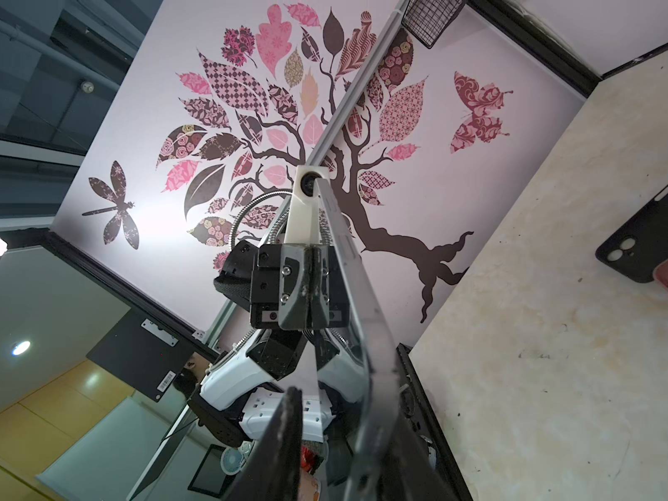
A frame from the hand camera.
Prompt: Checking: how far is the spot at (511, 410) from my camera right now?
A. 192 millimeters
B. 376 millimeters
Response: B

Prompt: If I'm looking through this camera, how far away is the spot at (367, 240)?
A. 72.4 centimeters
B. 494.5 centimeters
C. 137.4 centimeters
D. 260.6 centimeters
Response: A

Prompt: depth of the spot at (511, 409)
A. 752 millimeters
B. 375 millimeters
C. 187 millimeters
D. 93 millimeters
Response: B

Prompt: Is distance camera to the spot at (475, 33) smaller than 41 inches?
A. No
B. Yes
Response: B

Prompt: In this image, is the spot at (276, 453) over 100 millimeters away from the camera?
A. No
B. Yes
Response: A

